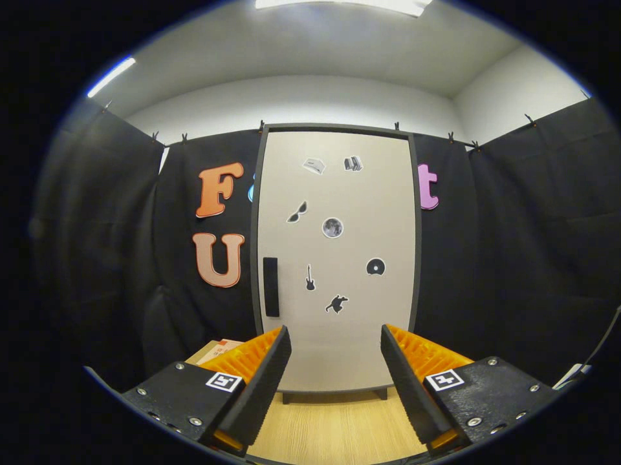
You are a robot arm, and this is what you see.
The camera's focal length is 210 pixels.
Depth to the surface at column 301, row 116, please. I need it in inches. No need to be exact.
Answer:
Roughly 41 in.
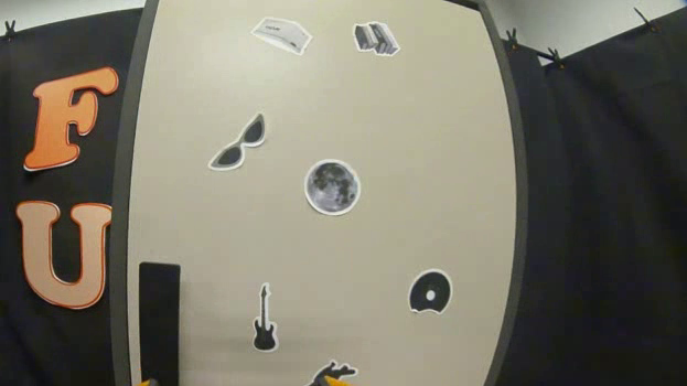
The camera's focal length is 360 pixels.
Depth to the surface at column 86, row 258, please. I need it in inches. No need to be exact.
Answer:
Roughly 25 in.
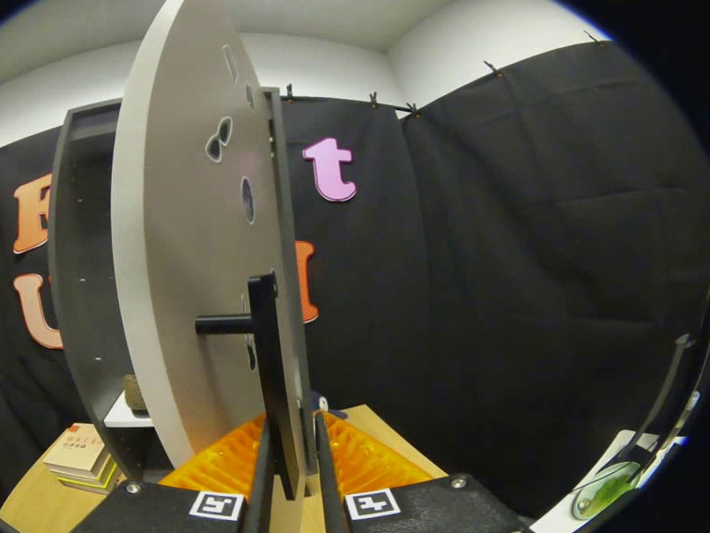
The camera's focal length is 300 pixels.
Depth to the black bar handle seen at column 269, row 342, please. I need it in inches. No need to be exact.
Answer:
Roughly 4 in.
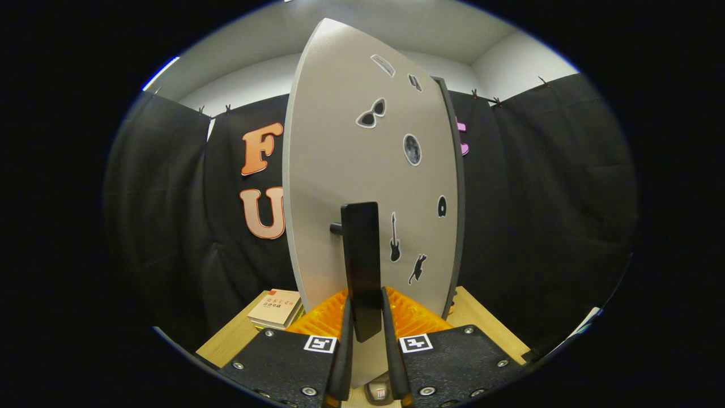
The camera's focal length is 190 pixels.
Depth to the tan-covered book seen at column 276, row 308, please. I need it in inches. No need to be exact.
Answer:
Roughly 21 in.
